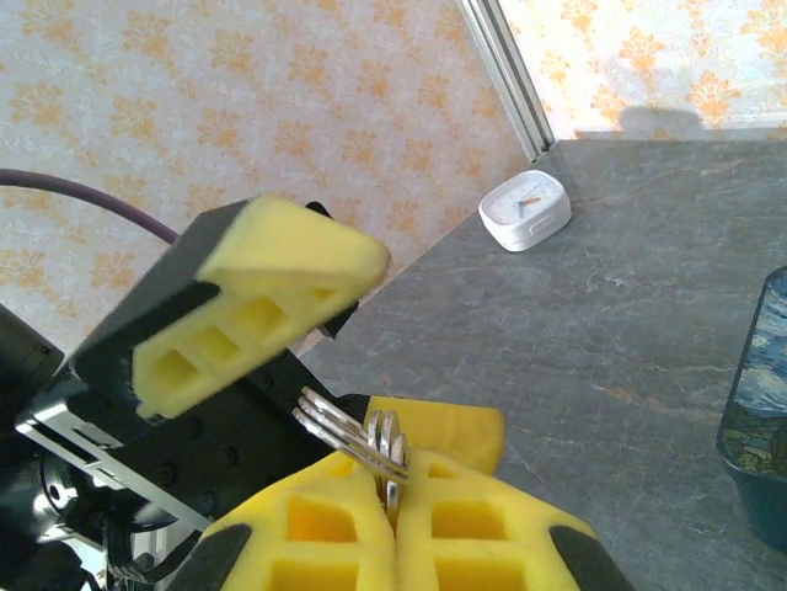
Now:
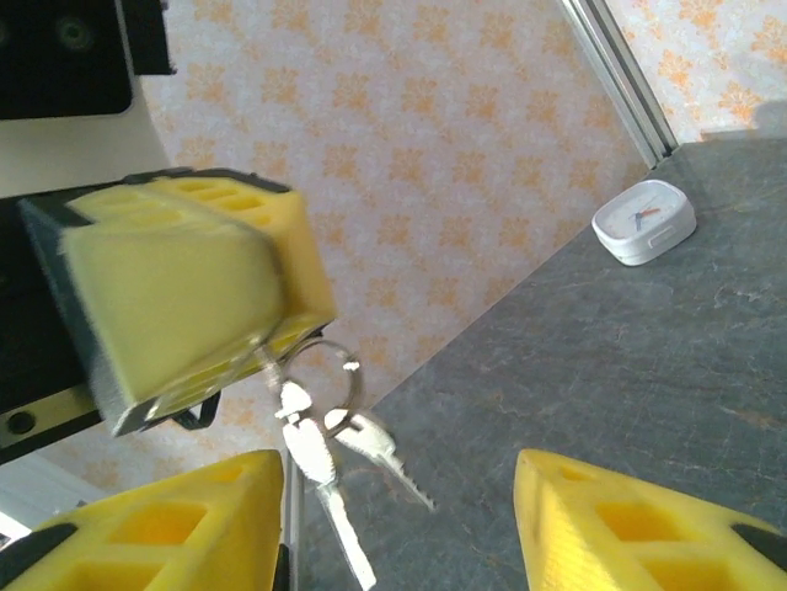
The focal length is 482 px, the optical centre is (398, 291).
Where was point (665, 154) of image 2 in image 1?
[544, 149]
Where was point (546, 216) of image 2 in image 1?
[434, 201]
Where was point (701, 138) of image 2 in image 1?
[575, 136]
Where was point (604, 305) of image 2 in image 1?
[488, 290]
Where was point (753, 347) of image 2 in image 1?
[619, 329]
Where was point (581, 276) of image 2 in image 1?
[467, 261]
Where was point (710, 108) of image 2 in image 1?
[583, 109]
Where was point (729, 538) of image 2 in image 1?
on the gripper
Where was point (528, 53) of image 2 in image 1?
[421, 35]
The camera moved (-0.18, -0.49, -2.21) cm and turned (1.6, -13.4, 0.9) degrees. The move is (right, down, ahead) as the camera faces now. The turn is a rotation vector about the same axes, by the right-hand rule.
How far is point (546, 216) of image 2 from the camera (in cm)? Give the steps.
Match in image 1: (434, 201)
Lens distortion: small
Corrected for the turn = (434, 201) rotated by (-1.6, 13.4, -0.9) degrees = (550, 210)
Parallax in y = 210 - 216 = -6 px, too small to triangulate
Depth by eye ≈ 74.7 cm
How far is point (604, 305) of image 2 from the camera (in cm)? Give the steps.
Match in image 1: (488, 290)
Lens distortion: small
Corrected for the turn = (488, 290) rotated by (-1.6, 13.4, -0.9) degrees = (612, 302)
Parallax in x = 612 - 604 = 8 px, too small to triangulate
Depth by eye ≈ 51.1 cm
